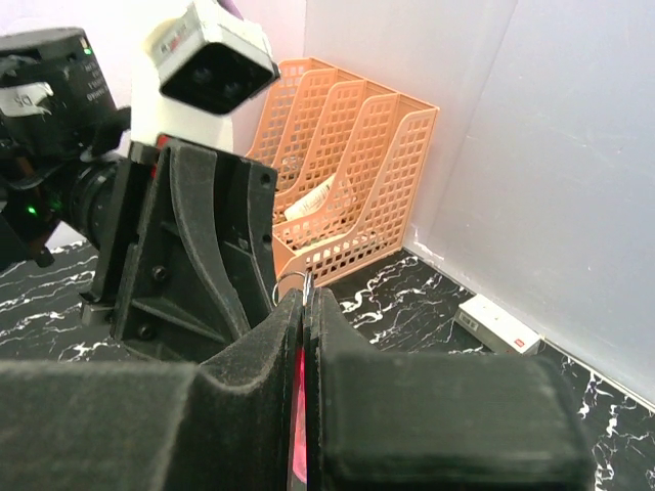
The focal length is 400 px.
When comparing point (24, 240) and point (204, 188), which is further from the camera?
point (24, 240)

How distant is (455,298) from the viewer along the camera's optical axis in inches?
26.83

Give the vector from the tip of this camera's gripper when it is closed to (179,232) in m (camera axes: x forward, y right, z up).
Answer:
(0.022, -0.055, 0.024)

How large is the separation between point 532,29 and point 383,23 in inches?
10.28

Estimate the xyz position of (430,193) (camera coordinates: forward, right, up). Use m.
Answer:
(0.738, 0.187, 0.102)

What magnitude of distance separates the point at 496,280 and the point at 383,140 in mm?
313

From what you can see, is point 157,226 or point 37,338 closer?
point 157,226

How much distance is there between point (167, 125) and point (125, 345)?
104mm

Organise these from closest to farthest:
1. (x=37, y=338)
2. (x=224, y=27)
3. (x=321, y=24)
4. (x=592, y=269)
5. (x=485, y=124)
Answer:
1. (x=224, y=27)
2. (x=37, y=338)
3. (x=592, y=269)
4. (x=485, y=124)
5. (x=321, y=24)

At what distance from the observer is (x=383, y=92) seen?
689 mm

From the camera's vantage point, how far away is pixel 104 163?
0.755 ft

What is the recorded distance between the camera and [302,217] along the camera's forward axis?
67.2 centimetres

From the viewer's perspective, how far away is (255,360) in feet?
0.26

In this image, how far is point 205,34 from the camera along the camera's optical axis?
160 millimetres

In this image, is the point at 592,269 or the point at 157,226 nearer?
the point at 157,226

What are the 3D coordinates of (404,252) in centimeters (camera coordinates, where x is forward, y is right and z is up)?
(77.4, 14.7, -0.5)

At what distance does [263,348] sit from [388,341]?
52.5 centimetres

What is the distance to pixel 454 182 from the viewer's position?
695mm

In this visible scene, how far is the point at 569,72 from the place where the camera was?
1.703 ft

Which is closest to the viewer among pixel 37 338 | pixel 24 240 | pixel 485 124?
pixel 24 240

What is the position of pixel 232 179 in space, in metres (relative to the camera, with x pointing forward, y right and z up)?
(0.206, -0.049, 0.036)

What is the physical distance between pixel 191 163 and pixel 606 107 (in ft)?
1.78

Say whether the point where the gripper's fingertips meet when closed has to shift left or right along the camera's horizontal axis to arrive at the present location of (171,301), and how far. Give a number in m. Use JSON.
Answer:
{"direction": "left", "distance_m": 0.067}

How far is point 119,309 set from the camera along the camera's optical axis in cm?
18.8

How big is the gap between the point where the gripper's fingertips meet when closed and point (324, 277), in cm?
51.8

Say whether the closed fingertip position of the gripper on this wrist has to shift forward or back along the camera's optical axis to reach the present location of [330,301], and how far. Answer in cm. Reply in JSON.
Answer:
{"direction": "back", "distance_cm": 2.3}
